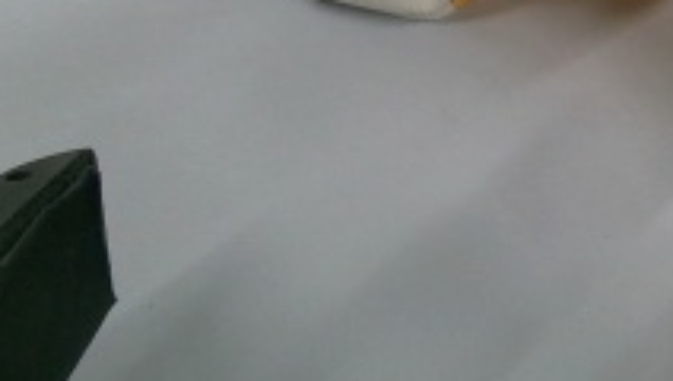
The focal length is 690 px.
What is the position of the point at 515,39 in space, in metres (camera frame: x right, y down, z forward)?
(0.040, -0.034, 0.151)

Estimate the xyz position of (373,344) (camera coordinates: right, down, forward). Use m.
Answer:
(0.007, 0.027, 0.125)

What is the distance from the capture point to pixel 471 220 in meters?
0.135

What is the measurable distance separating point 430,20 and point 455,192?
4.1 centimetres

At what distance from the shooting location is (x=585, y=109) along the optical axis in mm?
146

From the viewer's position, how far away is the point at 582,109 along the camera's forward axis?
146 millimetres

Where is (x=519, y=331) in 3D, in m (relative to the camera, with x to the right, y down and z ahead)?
(0.033, 0.026, 0.128)

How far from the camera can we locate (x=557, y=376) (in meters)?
0.125

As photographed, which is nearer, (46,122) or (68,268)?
(68,268)

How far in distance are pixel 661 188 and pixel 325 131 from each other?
0.070m

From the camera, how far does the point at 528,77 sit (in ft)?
0.485

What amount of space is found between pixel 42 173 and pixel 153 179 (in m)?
0.052

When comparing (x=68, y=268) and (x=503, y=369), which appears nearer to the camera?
(x=68, y=268)

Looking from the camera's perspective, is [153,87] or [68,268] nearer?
[68,268]

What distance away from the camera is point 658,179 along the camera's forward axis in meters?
0.141

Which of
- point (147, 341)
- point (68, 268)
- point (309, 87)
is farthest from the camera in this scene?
point (309, 87)

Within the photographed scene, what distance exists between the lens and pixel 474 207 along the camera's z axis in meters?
0.136

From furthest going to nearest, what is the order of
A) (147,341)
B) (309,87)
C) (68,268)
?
(309,87) → (147,341) → (68,268)

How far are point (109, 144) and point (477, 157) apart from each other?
7.4 centimetres

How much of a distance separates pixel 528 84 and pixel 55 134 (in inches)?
3.88

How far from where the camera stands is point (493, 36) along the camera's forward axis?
15.1 centimetres

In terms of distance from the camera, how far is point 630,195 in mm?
139
